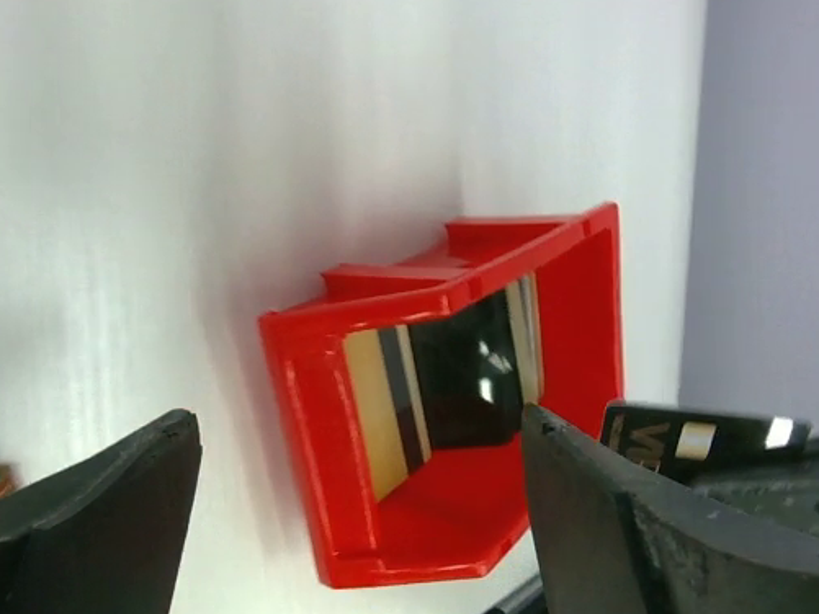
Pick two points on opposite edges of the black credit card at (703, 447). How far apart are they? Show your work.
Physical size ≈ 1.9 cm
Edges: (701, 472), (707, 412)
Apparent size = sqrt((707 - 701)^2 + (472 - 412)^2) = 60 px
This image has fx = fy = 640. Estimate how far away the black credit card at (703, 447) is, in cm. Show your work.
Distance from the camera = focal length * physical size / apparent size = 640 * 1.9 / 60 = 20.3 cm
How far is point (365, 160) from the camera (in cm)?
29.0
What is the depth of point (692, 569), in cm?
7.0
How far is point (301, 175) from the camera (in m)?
0.264
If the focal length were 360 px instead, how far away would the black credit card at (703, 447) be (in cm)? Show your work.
Distance from the camera = focal length * physical size / apparent size = 360 * 1.9 / 60 = 11.4 cm
